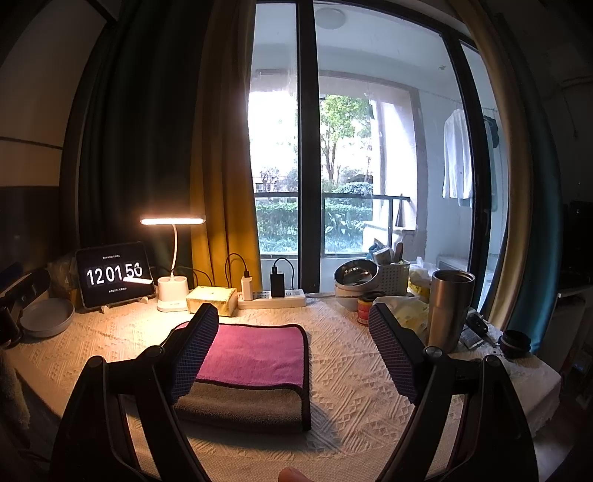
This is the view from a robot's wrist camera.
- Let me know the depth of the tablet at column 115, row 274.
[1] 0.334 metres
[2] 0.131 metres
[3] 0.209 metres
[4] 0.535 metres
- [4]
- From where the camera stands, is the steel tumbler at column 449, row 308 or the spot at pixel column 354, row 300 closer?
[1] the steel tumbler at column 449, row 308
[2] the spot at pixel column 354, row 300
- [1]
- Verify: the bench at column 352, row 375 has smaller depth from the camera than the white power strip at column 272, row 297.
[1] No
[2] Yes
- [2]
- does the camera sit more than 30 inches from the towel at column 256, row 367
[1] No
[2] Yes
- [1]
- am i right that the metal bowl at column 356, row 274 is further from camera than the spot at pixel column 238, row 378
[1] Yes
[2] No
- [1]
